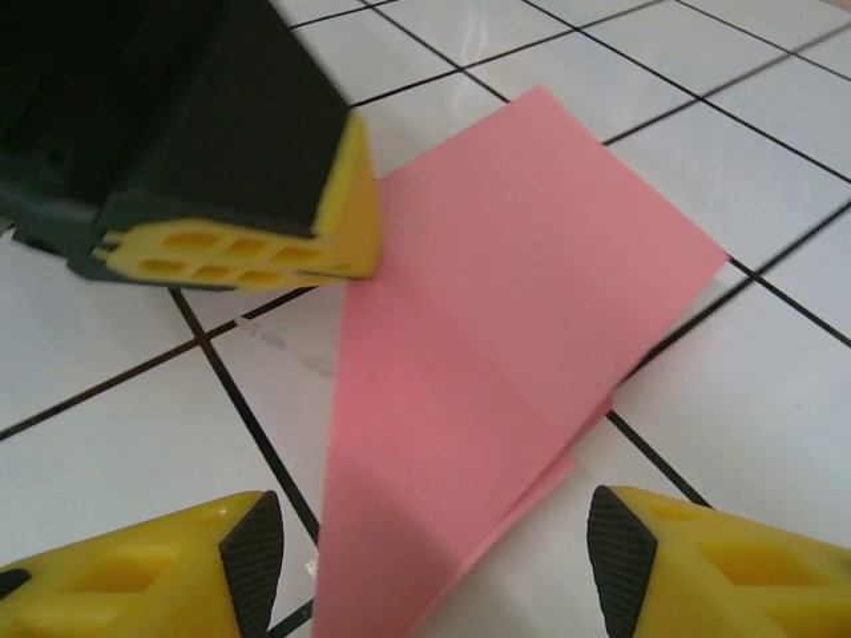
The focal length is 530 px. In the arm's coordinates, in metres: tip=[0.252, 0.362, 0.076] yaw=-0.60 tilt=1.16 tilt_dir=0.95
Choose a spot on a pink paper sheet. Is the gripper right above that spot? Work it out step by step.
Pink paper sheet: pixel (539, 266)
Going straight down, the gripper lands at: (428, 578)
Gap right in the picture ≈ 0.034 m
Gap up in the picture ≈ 0.084 m
Picture right, in the arm's axes = (cos(yaw), sin(yaw)) = (cos(-0.60), sin(-0.60)) = (0.825, -0.565)
Picture up, in the arm's axes = (-sin(yaw), cos(yaw)) = (0.565, 0.825)
Move = gap right × picture right + gap up × picture up = 0.034 × (0.825, -0.565) + 0.084 × (0.565, 0.825) = (0.076, 0.050) m
New position = tip + move = (0.252, 0.362) + (0.076, 0.050) = (0.328, 0.412) m
Distance to move = √(0.076² + 0.050²) = 0.091 m
Lined up (within 0.02 m)? 0.091 ≥ 0.02, so no
